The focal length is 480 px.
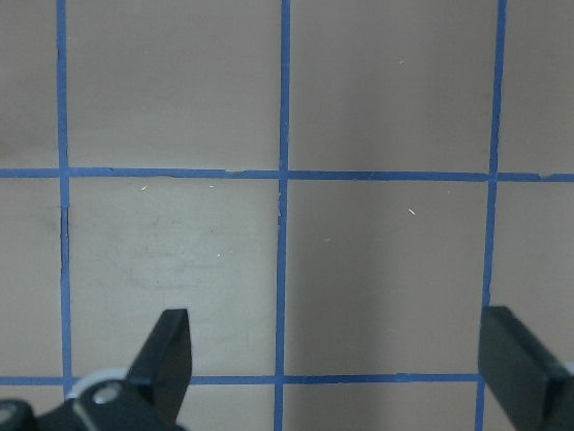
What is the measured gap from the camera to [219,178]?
536mm

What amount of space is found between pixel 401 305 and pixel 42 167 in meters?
0.43

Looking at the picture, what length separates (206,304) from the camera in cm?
55.1

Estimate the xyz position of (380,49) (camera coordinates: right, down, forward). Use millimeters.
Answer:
(103, -184, 525)

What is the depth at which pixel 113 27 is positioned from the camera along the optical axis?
0.52m

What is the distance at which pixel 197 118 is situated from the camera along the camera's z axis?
0.53 m

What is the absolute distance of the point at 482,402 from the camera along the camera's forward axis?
0.57 metres

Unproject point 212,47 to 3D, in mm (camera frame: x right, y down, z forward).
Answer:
(-81, -183, 521)

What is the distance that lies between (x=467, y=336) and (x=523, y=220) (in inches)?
5.90

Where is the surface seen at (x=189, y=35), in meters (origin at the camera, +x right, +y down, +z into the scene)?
(-0.105, -0.194, 0.519)

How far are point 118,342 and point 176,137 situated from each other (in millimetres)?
239

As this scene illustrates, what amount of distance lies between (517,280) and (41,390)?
0.56 metres

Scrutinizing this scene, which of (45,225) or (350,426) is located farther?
(350,426)

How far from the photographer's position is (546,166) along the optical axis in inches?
21.46

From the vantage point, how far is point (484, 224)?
55.0 cm

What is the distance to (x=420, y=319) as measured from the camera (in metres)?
0.56

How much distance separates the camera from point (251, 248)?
546 mm

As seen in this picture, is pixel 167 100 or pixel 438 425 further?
pixel 438 425

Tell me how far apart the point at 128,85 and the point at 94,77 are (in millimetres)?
37

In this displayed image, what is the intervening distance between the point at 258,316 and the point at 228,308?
3.5 centimetres

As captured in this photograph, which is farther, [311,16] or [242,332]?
[242,332]
